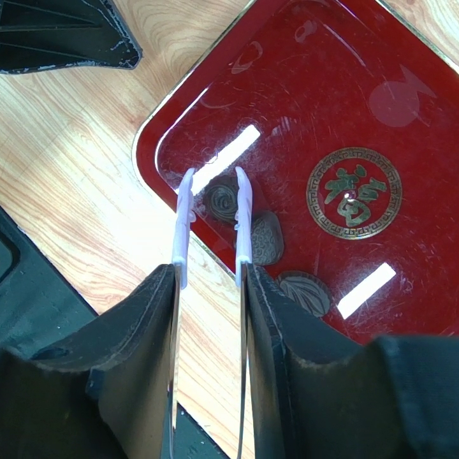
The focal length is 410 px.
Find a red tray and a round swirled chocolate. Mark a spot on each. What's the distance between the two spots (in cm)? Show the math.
Red tray: at (456, 238), depth ≈ 23.8 cm
Round swirled chocolate: at (303, 285), depth ≈ 24.2 cm
Gap across the image ≈ 9.3 cm
Depth gap = 24.2 - 23.8 = 0.4 cm
Total distance = √(gap across the image² + depth gap²) = √(9.3² + 0.4²) = 9.3 cm
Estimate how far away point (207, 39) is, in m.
0.261
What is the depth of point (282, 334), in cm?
8.3
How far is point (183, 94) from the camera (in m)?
0.257
